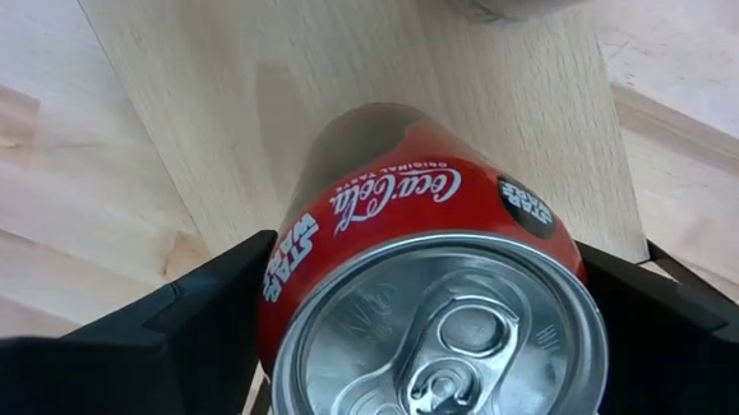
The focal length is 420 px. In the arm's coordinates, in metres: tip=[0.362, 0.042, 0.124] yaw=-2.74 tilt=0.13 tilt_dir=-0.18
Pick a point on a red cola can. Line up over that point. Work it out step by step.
Red cola can: at (430, 314)
Going straight down, the gripper lands at: (419, 253)
Gap right in the picture ≈ 0.003 m
Gap up in the picture ≈ 0.009 m, after correcting for the viewing angle (in raw pixels, the point is below the landing spot)
Picture right, in the arm's axes = (cos(yaw), sin(yaw)) = (cos(-2.74), sin(-2.74)) = (-0.920, -0.391)
Picture up, in the arm's axes = (-sin(yaw), cos(yaw)) = (0.391, -0.920)
Move = gap right × picture right + gap up × picture up = 0.003 × (-0.920, -0.391) + 0.009 × (0.391, -0.920) = (0.001, -0.009) m
New position = tip + move = (0.362, 0.042) + (0.001, -0.009) = (0.363, 0.033) m
Distance to move = √(0.001² + (-0.009)²) = 0.009 m
Already lined up (within 0.02 m)? 0.009 < 0.02, so yes
